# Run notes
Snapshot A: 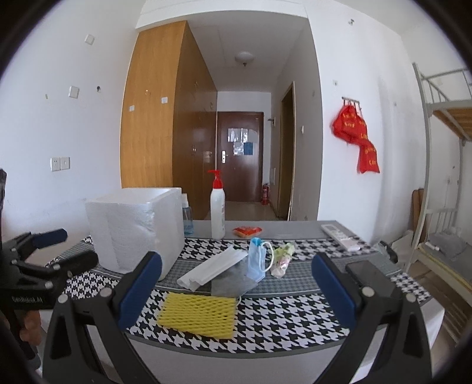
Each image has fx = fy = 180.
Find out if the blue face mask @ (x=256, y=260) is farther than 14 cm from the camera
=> Yes.
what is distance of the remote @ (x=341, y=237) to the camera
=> It's roughly 47.6 cm from the lens.
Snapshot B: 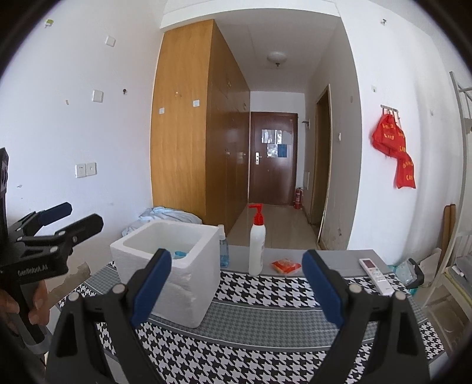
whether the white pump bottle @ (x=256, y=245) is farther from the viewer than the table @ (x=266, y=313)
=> Yes.
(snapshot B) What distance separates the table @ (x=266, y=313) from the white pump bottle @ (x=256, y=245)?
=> I'd say 17.4 cm.
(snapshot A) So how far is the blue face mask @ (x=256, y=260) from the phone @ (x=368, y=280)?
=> Approximately 25.0 cm.
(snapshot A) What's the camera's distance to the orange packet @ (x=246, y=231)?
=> That's 53.2 cm.
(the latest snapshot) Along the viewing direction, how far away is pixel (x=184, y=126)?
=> Depth: 144.8 cm.
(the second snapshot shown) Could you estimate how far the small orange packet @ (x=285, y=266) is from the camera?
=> I'd estimate 47.9 cm.
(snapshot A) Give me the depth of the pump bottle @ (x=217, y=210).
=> About 50.0 cm from the camera.
